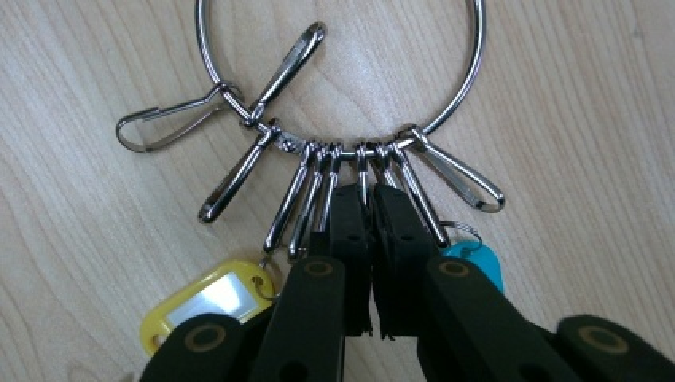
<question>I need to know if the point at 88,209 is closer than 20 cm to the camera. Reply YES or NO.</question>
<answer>YES</answer>
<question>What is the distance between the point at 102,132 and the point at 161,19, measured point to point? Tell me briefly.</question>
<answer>~4.0 cm</answer>
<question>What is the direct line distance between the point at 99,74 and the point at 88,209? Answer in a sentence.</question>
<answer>They're about 4.2 cm apart.</answer>
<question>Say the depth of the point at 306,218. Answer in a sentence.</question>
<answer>The depth is 10.7 cm.</answer>
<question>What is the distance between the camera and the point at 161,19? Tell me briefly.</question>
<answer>Somewhere near 10.6 cm.</answer>
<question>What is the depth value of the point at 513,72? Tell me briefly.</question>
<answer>10.9 cm from the camera.</answer>
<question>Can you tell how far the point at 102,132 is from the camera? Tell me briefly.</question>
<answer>10.7 cm.</answer>
